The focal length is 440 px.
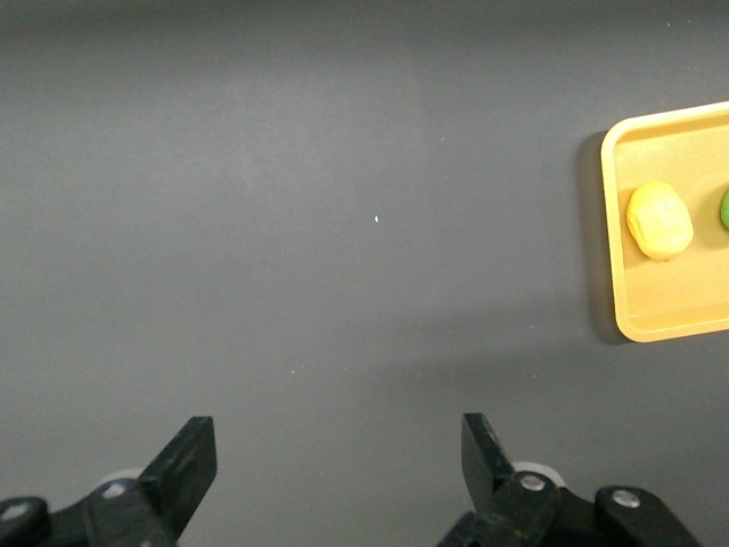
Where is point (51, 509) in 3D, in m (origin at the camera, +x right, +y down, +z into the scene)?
(-0.424, 0.310, 0.588)

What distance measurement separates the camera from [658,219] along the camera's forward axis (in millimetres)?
472

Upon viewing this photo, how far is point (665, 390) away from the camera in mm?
563

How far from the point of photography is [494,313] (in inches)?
21.68

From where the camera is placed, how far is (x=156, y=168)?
528mm

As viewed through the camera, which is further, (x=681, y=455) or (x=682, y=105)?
(x=681, y=455)

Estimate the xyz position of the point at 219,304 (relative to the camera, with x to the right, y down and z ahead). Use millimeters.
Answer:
(-186, 33, 550)

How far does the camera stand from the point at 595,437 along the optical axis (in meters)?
0.571

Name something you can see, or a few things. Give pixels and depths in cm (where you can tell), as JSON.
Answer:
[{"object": "potato", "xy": [658, 220], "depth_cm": 47.2}, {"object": "tray", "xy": [649, 308], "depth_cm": 54.3}, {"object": "apple", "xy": [725, 207]}]

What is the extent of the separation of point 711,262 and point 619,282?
0.424ft

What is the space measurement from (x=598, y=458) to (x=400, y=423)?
266 millimetres

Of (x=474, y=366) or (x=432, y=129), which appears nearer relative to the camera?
(x=432, y=129)

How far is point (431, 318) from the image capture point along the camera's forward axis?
1.810 feet

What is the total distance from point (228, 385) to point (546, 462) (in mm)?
425

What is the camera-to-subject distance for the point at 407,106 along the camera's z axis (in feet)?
1.702

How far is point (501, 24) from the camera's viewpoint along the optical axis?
0.506 m

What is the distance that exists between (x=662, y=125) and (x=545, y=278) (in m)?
0.214
